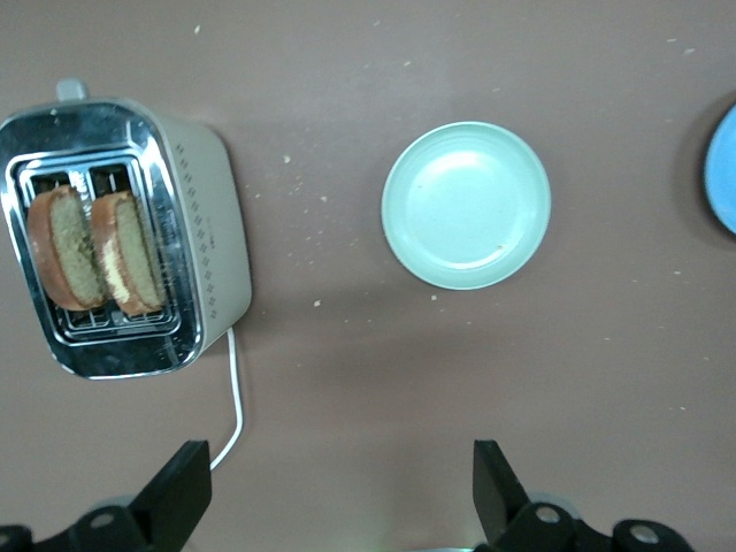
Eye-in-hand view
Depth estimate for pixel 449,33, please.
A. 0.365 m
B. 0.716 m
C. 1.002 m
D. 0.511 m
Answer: D
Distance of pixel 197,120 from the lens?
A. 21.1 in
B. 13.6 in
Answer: A
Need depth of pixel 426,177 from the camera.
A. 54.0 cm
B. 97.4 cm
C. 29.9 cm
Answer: A
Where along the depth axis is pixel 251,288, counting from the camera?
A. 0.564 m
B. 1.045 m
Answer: A
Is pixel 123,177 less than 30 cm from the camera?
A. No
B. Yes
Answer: A
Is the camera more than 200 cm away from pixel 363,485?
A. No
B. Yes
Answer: A
